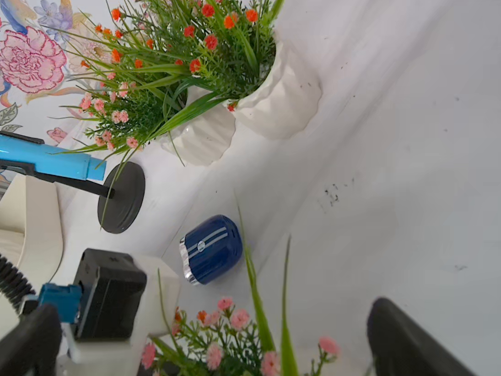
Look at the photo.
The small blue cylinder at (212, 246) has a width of 2.7 inches.
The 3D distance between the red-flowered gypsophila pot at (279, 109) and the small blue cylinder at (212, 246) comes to 5.7 inches.
